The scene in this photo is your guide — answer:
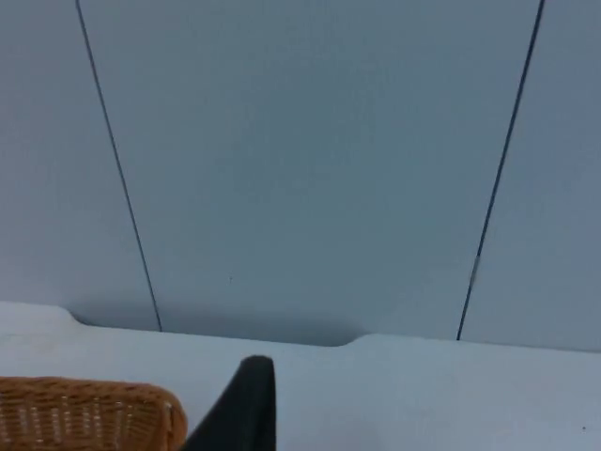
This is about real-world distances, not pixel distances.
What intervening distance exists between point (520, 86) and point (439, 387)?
366 millimetres

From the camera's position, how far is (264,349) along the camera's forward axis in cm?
74.7

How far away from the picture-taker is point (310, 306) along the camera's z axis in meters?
0.743

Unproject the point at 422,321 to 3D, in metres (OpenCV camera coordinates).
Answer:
(0.157, 0.103, 0.735)

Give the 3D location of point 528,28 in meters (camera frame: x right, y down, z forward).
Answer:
(0.189, -0.176, 0.477)

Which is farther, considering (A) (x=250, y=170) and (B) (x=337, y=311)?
(B) (x=337, y=311)

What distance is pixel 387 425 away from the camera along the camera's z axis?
0.657 meters

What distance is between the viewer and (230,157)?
0.601 meters

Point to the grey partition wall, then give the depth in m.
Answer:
(310, 160), 0.590 m

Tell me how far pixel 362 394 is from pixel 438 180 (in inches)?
10.82

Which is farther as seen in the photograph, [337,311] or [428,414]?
[337,311]

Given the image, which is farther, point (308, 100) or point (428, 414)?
point (428, 414)

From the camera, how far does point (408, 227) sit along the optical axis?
0.633 m

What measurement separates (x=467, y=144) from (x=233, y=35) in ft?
0.794

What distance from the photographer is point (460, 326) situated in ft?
2.404

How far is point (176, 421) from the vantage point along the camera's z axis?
1.671 ft

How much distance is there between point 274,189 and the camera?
2.038 ft

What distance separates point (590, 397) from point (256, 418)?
2.321 feet
